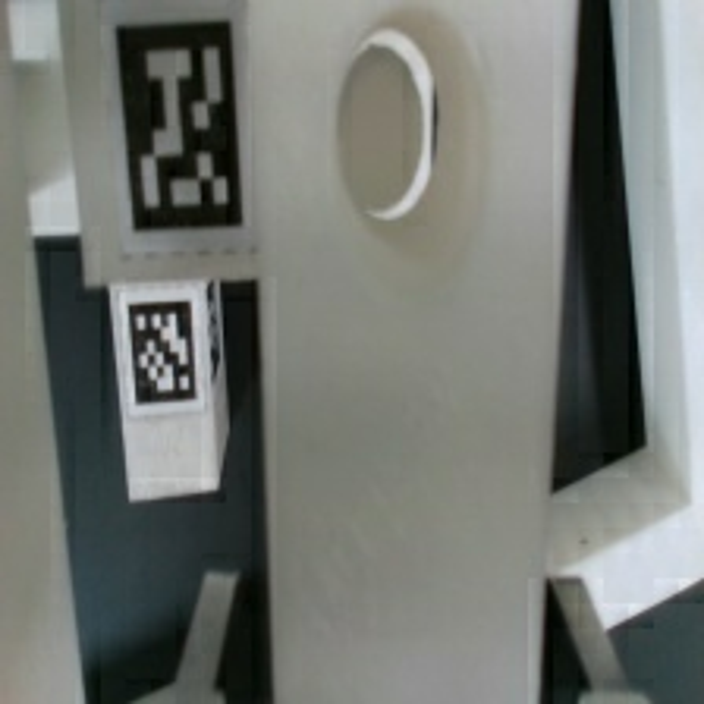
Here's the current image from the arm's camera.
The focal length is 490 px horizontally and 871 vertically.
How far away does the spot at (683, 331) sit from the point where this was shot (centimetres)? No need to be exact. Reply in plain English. The distance between the lens and the spot at (683, 331) is 18 centimetres.
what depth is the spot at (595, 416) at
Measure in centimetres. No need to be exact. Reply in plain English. The camera is separated from the spot at (595, 416) by 21 centimetres.
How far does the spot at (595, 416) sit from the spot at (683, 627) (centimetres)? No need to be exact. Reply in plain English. Straight-line distance, the spot at (683, 627) to the spot at (595, 416): 8 centimetres.
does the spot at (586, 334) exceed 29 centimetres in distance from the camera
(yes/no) No.
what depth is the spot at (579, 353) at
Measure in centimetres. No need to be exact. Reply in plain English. Seen from the camera, the spot at (579, 353) lies at a depth of 21 centimetres.
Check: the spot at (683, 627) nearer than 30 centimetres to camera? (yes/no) Yes.
